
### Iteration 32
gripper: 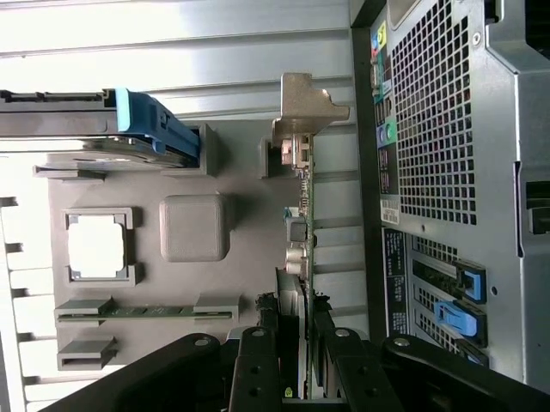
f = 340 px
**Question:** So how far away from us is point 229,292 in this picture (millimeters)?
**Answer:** around 290 mm

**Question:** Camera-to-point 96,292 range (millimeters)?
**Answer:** around 283 mm

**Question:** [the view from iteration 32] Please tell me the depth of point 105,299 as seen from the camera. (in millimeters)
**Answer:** around 282 mm


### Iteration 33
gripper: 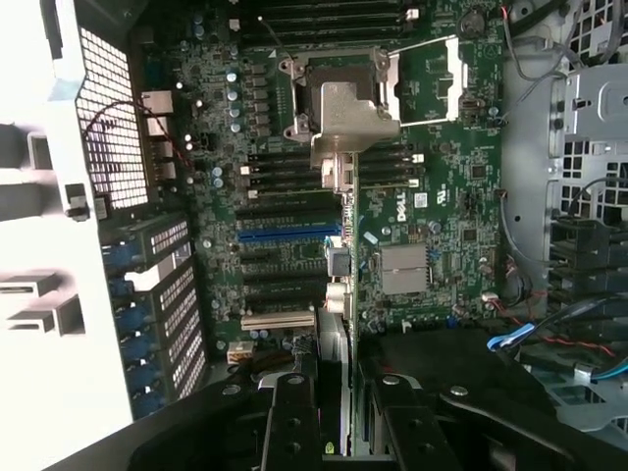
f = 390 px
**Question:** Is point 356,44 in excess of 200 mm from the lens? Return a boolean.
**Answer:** true

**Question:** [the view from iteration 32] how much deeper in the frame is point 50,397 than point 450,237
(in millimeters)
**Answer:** around 128 mm

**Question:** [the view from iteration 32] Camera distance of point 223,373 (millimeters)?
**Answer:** around 97 mm

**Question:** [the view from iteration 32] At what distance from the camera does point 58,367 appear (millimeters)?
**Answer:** around 266 mm

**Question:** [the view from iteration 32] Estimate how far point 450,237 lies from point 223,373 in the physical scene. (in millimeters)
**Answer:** around 134 mm

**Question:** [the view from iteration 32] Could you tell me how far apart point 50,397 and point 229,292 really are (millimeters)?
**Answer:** around 192 mm

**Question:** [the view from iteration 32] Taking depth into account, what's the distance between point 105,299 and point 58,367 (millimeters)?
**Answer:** around 61 mm

